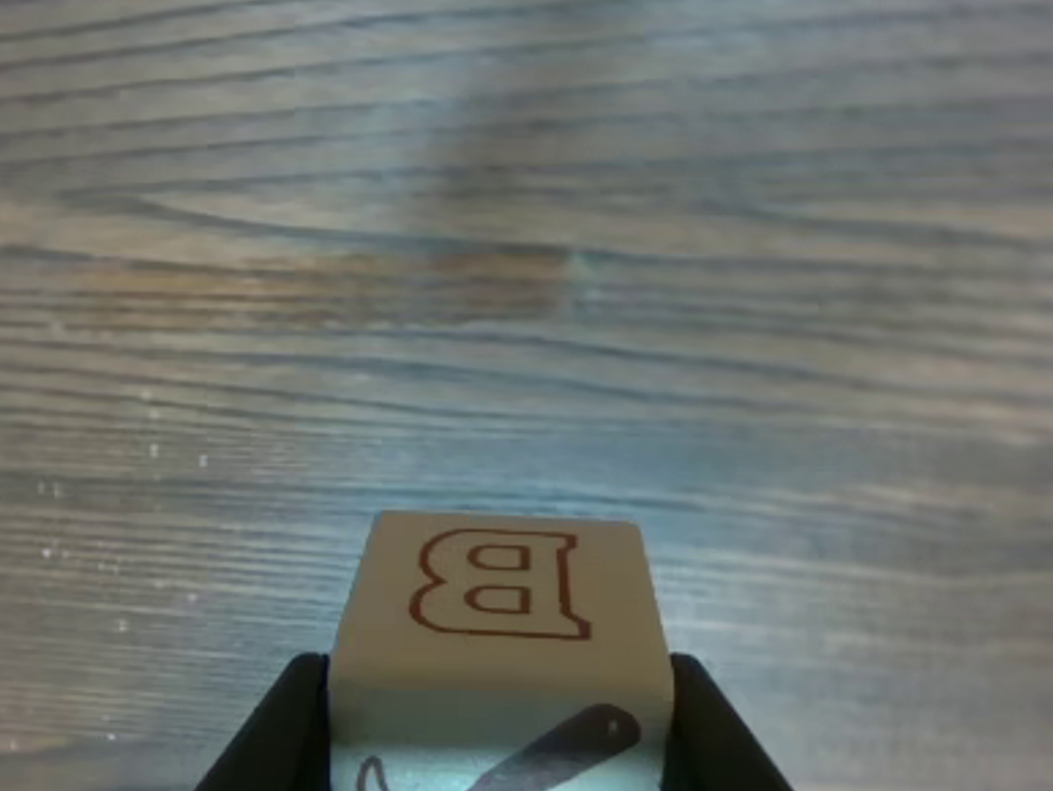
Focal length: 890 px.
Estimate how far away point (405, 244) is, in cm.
20.0
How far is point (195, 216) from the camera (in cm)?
20.2
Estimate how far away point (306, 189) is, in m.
0.197
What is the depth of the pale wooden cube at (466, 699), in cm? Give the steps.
Physical size ≈ 3.1 cm
Endpoints: (331, 699), (672, 699)
Apparent size = 672 - 331 = 341 px
Distance from the camera = focal length · physical size / apparent size = 890 · 3.1 / 341 = 8.1 cm
